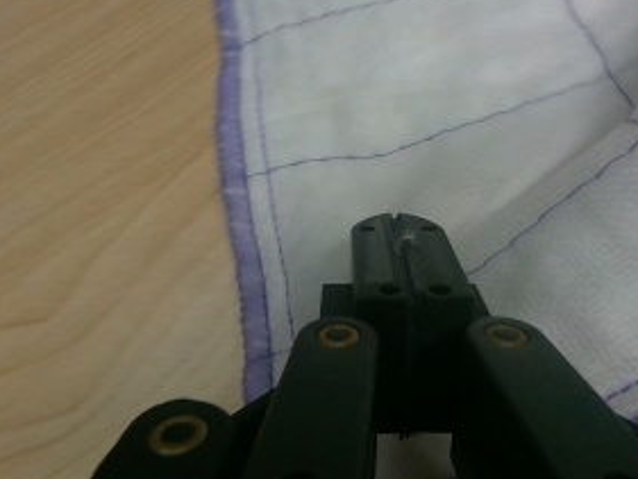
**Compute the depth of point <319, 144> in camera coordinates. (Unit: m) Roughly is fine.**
0.13 metres

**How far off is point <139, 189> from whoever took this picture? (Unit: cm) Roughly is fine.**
14 centimetres

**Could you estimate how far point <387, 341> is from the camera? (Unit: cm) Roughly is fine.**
8 centimetres

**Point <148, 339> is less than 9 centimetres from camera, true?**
no

